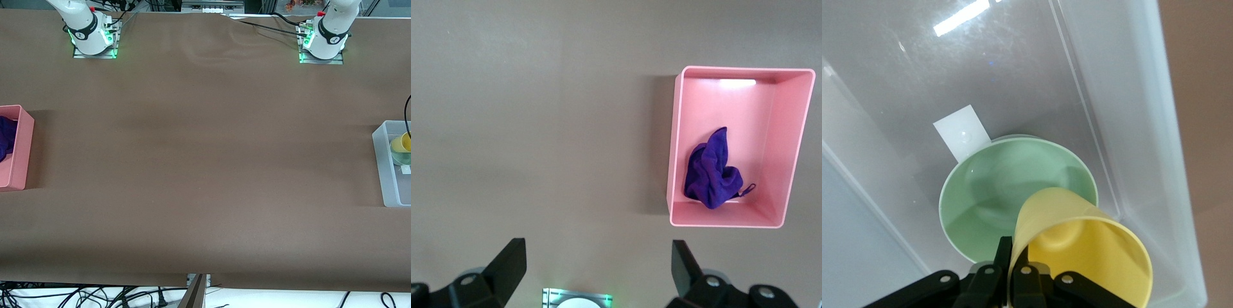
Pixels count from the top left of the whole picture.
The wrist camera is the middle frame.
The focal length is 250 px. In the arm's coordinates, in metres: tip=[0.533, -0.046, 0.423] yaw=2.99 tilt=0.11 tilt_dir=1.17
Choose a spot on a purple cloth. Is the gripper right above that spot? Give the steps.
Purple cloth: pixel (709, 176)
Going straight down, the gripper lands at: (616, 139)
Error right in the image ≈ 0.200 m
Error up in the image ≈ -0.072 m
Image right, in the arm's axes = (cos(yaw), sin(yaw)) = (cos(2.99), sin(2.99)) = (-0.989, 0.151)
Image up, in the arm's axes = (-sin(yaw), cos(yaw)) = (-0.151, -0.989)
Move = error right · image right + error up · image up = 0.200 · (-0.989, 0.151) + (-0.072) · (-0.151, -0.989) = (-0.187, 0.101) m
Target = tip + move = (0.533, -0.046) + (-0.187, 0.101) = (0.346, 0.055) m
Length of the move = √((-0.187)² + 0.101²) = 0.213 m
Lined up (within 0.02 m)? 0.213 ≥ 0.02, so no
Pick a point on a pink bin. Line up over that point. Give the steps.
Pink bin: pixel (674, 148)
Going straight down, the gripper lands at: (616, 139)
Error right in the image ≈ 0.119 m
Error up in the image ≈ -0.006 m
Image right, in the arm's axes = (cos(yaw), sin(yaw)) = (cos(2.99), sin(2.99)) = (-0.989, 0.151)
Image up, in the arm's axes = (-sin(yaw), cos(yaw)) = (-0.151, -0.989)
Move = error right · image right + error up · image up = 0.119 · (-0.989, 0.151) + (-0.006) · (-0.151, -0.989) = (-0.117, 0.024) m
Target = tip + move = (0.533, -0.046) + (-0.117, 0.024) = (0.416, -0.022) m
Length of the move = √((-0.117)² + 0.024²) = 0.119 m
Lined up to begin with (within 0.02 m)? 0.119 ≥ 0.02, so no
